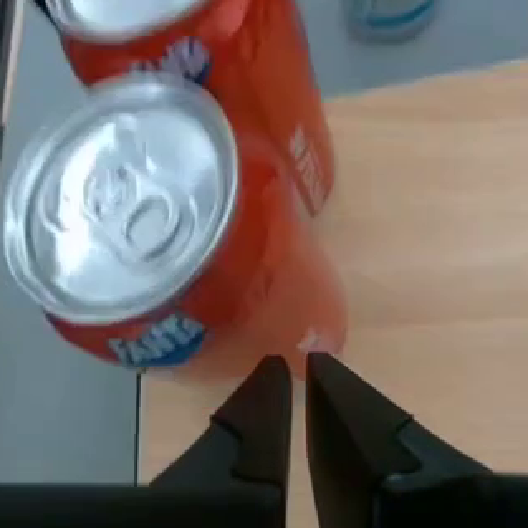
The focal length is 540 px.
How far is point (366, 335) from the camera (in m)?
0.206
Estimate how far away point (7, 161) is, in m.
0.347
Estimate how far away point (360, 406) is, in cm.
7.8
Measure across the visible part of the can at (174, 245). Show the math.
Actual span ≈ 6.0 cm
Edge pixels: (51, 324), (287, 174)
Span in the image = sqrt((287 - 51)^2 + (324 - 174)^2) = 280 px
